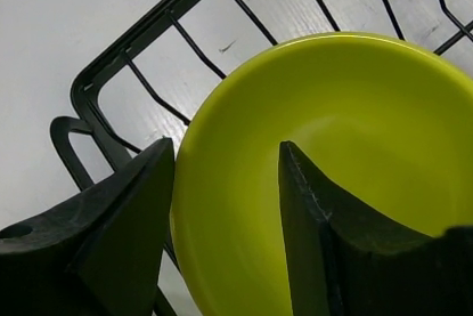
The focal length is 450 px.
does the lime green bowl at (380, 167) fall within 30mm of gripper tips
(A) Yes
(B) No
B

